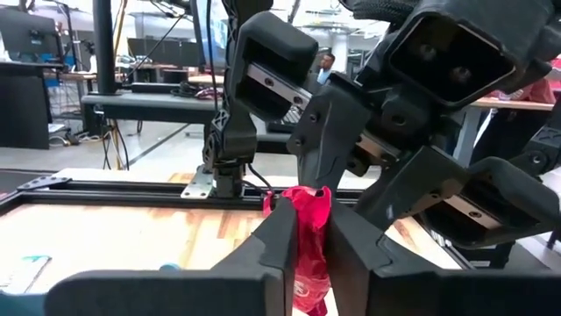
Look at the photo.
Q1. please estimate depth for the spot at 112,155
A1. 1037 millimeters

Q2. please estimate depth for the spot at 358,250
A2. 68 millimeters

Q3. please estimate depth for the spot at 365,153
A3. 174 millimeters

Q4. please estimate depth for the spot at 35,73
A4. 3136 millimeters

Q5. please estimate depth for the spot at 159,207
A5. 520 millimeters

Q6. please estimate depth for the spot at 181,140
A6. 4014 millimeters

